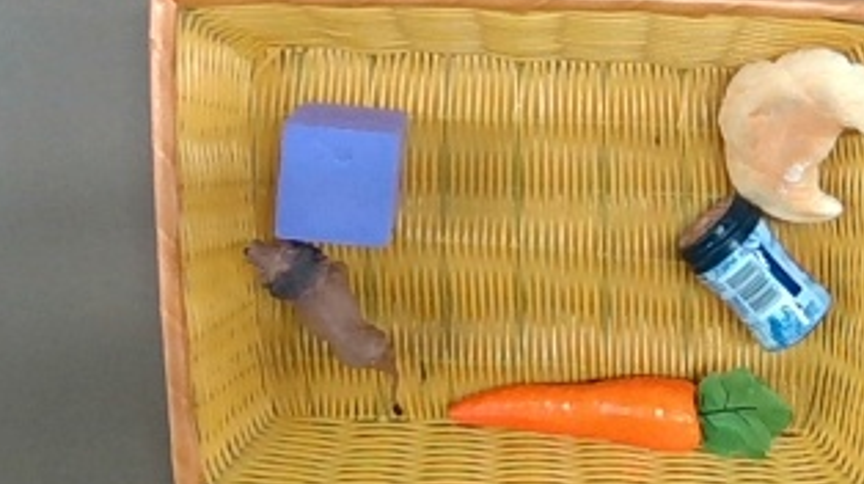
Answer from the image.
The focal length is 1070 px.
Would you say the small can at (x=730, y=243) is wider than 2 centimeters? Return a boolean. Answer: True
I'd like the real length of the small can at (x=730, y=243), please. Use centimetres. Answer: 8.4 centimeters
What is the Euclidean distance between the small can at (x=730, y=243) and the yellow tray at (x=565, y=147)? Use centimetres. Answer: 10.9 centimeters
